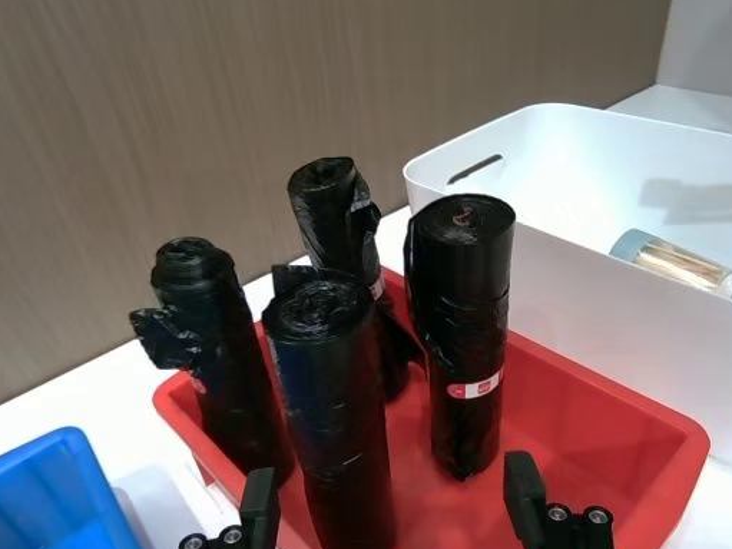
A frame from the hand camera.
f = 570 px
> Depth estimate for the spot at pixel (x=237, y=68), please.
Depth: 45.0 cm.
> What distance is the spot at pixel (x=426, y=92) from the camera at?
It's roughly 58.0 cm from the lens.
> Give me the depth of the spot at pixel (x=520, y=445).
Depth: 34.3 cm.
> how far away is the spot at pixel (x=146, y=371) from the camera in this shot
It's 45.0 cm away.
> If I'm looking through this camera, how far away is the spot at pixel (x=464, y=225)?
It's about 25.5 cm away.
> Between the spot at pixel (x=139, y=446) and the spot at pixel (x=589, y=46), which is at greater depth?
It's the spot at pixel (x=589, y=46).
> Find the real distance, not the image one, between the spot at pixel (x=520, y=445) and the spot at pixel (x=426, y=92).
That's roughly 37.6 cm.
